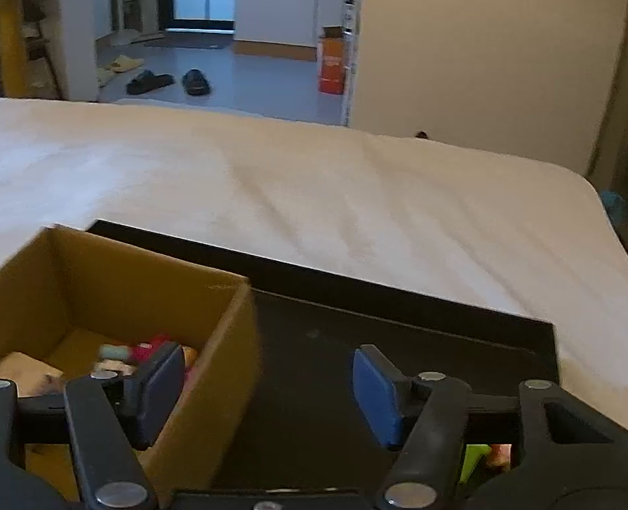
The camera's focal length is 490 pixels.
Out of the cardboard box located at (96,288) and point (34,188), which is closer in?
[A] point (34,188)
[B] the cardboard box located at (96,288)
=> [B]
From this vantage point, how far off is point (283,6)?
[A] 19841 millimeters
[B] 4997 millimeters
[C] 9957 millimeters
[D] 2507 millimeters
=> [D]
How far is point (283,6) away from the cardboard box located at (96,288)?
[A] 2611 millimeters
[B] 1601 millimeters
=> [A]
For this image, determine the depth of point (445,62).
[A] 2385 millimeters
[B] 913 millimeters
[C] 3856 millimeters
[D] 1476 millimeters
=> [D]
